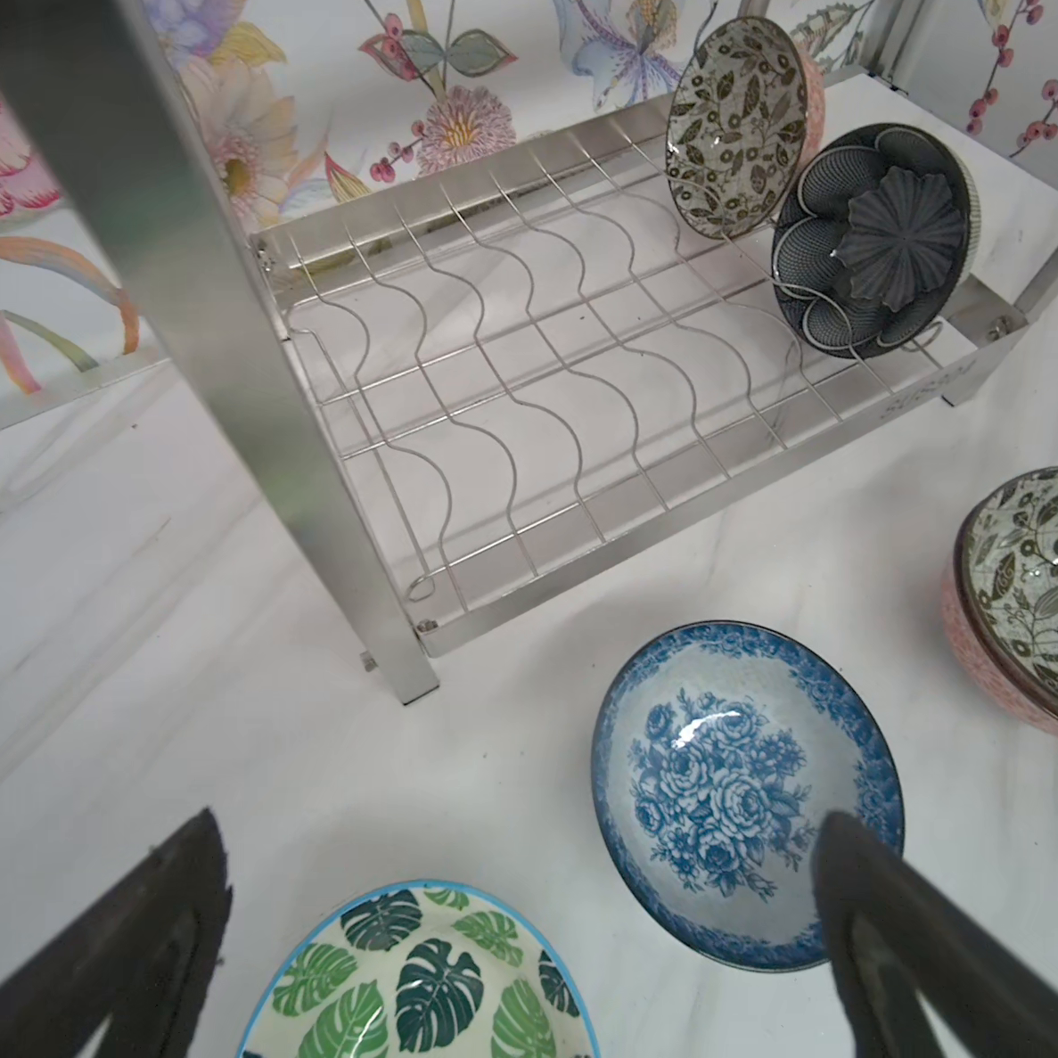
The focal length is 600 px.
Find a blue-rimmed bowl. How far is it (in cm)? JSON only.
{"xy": [425, 966], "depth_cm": 24.4}
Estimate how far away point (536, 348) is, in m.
0.417
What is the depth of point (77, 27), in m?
0.077
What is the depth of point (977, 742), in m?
0.289
